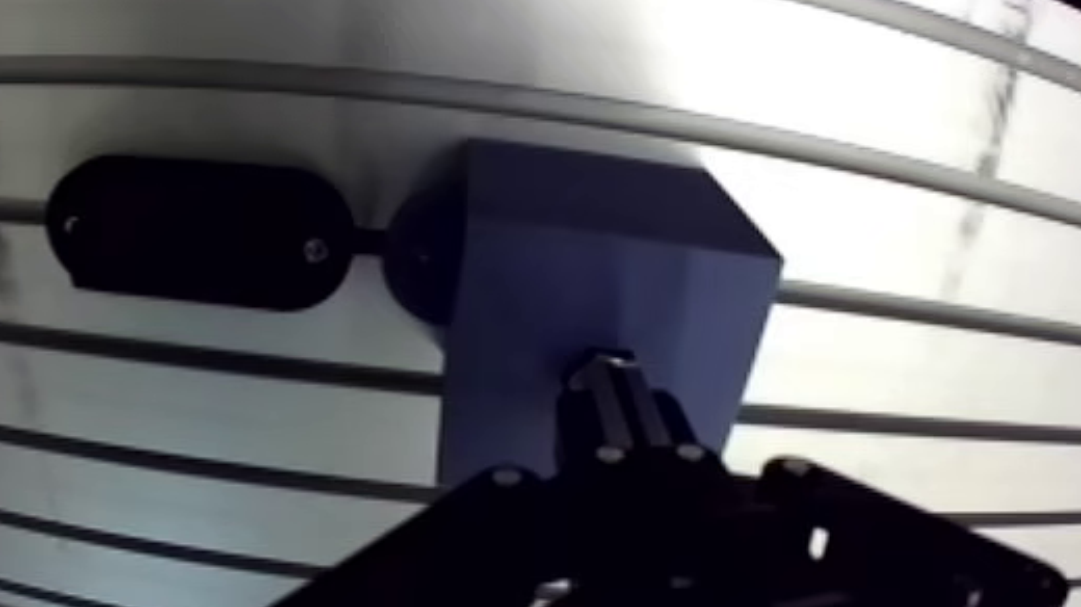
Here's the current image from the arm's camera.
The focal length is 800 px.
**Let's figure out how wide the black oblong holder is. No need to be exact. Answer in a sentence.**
The black oblong holder is approximately 44 millimetres in width.

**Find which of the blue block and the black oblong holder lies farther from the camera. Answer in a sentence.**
Looking at the blue block and the black oblong holder, the one further back is the black oblong holder.

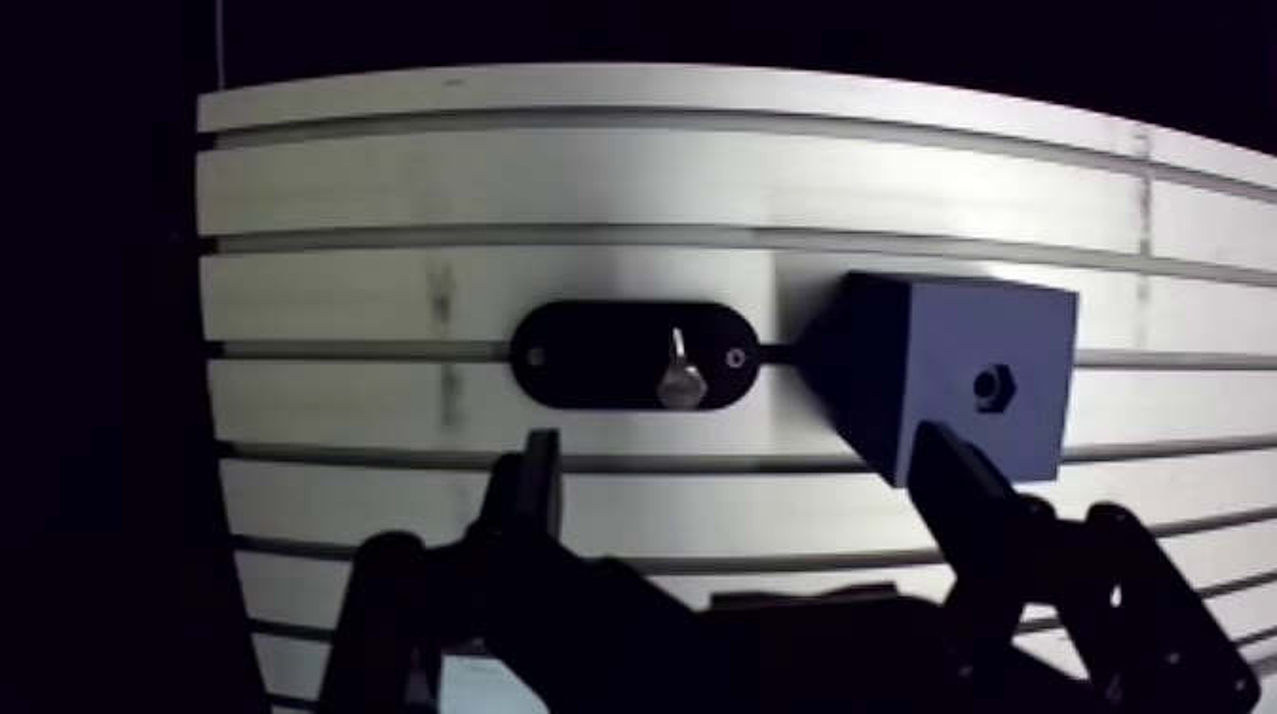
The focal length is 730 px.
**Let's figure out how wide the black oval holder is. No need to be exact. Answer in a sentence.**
The black oval holder is approximately 44 millimetres in width.

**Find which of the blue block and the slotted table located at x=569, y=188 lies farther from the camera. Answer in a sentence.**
Looking at the blue block and the slotted table, the one further back is the slotted table.

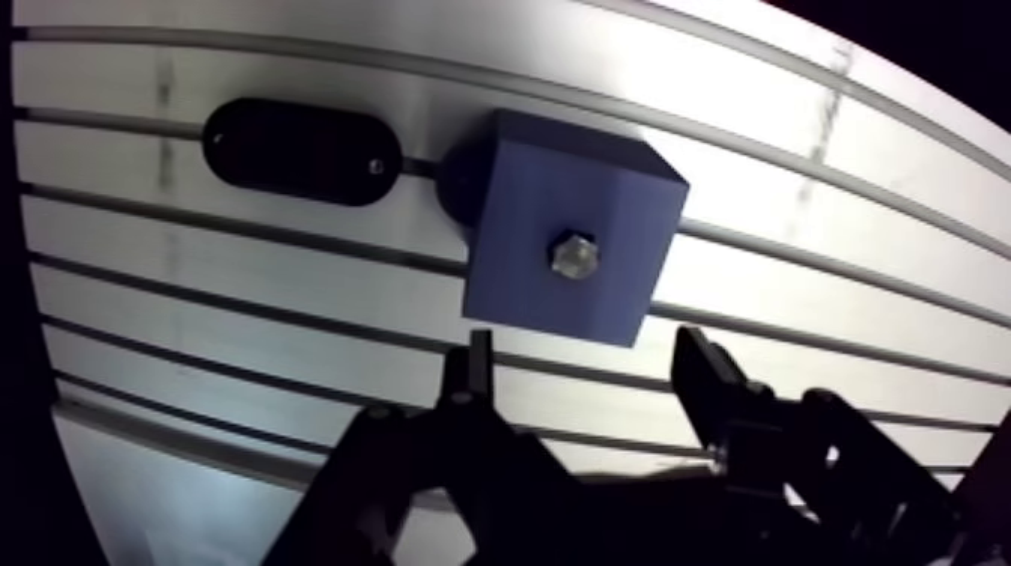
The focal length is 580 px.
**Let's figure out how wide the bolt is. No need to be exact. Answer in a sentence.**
The bolt is approximately 17 millimetres in width.

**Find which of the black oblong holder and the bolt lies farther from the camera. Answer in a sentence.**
Looking at the black oblong holder and the bolt, the one further back is the black oblong holder.

